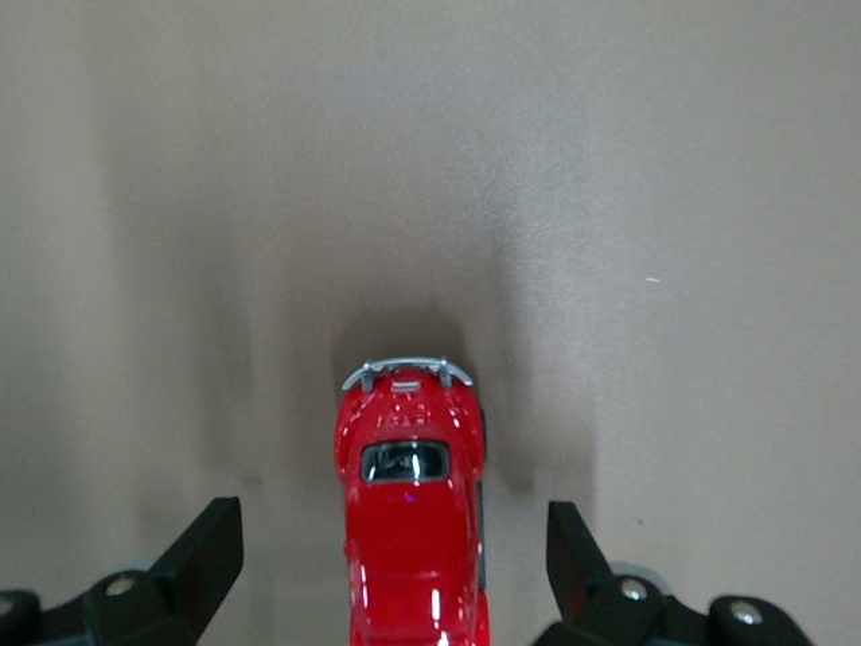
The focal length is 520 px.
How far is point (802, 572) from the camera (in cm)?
17.6
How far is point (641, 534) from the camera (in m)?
0.175
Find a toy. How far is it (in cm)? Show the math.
Position in the image: (410, 427)
Edge pixels: (345, 503), (480, 500)
Size in the image = sqrt((480 - 345)**2 + (503 - 500)**2) = 135 px
Physical size ~ 3.7 cm
Distance = focal length * physical size / size in the image = 520 * 3.7 / 135 = 14.3 cm
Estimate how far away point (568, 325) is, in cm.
16.8
